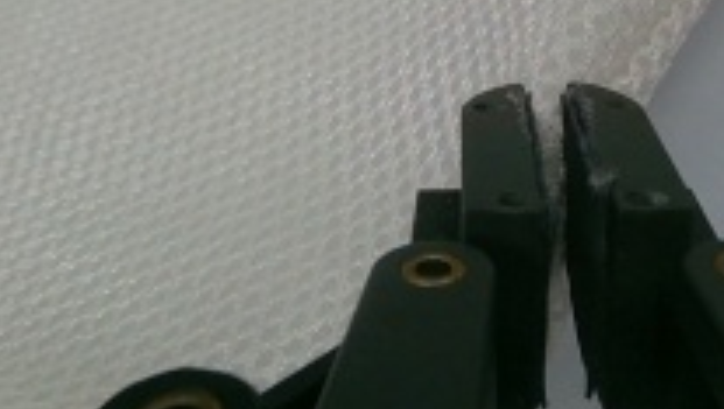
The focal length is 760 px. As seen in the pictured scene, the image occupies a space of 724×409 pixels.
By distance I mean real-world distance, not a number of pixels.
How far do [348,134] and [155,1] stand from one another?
0.068m

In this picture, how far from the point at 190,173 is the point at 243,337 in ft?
0.154

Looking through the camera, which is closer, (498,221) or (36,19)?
(498,221)

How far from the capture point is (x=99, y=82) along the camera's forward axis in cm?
18.5

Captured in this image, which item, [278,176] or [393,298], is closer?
[393,298]

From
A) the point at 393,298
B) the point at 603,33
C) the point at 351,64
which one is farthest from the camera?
the point at 351,64

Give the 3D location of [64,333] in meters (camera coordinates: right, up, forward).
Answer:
(-0.051, -0.022, 0.149)

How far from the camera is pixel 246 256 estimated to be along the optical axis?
14.7 cm

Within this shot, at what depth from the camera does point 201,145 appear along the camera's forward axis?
0.170 m

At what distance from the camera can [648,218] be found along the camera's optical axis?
0.073m

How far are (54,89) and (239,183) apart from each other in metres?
0.057

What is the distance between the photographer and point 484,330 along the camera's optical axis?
6.4cm

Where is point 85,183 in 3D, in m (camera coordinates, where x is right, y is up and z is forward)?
(-0.057, 0.005, 0.174)

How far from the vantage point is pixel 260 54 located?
177mm

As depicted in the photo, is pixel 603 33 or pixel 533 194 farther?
pixel 603 33

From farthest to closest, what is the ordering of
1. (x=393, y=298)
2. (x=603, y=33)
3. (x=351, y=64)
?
(x=351, y=64), (x=603, y=33), (x=393, y=298)

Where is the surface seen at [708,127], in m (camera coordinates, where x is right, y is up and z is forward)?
(0.065, 0.014, 0.135)

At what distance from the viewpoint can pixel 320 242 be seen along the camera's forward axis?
0.143 m

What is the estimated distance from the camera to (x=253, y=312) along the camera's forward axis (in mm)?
137

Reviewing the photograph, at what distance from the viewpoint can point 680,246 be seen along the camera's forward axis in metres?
0.073

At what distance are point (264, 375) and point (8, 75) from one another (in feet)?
0.364

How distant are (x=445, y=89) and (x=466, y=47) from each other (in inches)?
0.45

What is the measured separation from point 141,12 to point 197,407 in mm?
146
